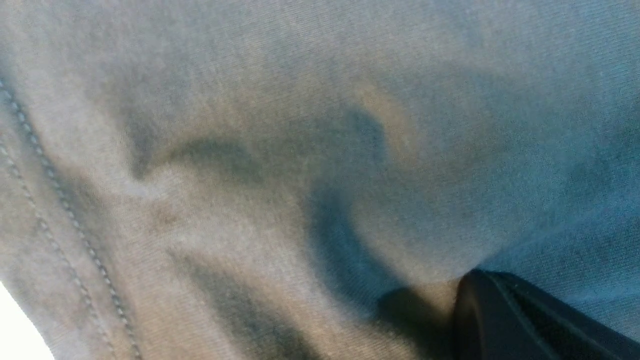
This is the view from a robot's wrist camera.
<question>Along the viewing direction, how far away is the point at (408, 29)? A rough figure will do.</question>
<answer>Looks like 9cm.</answer>
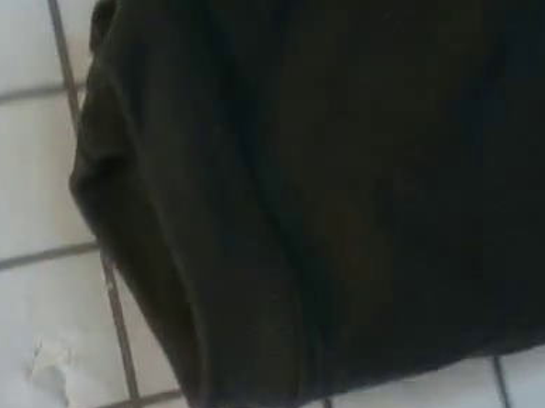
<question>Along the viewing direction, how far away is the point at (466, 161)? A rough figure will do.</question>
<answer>Looks like 29cm.</answer>
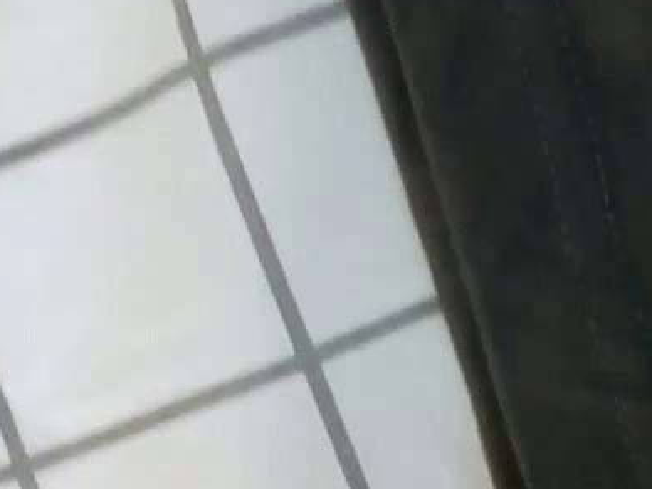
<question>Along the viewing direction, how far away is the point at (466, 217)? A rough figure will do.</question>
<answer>Looks like 19cm.</answer>
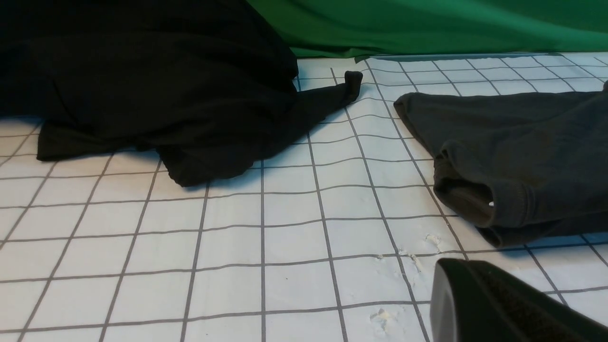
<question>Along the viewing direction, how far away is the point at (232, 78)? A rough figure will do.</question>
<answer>Looks like 40cm.</answer>
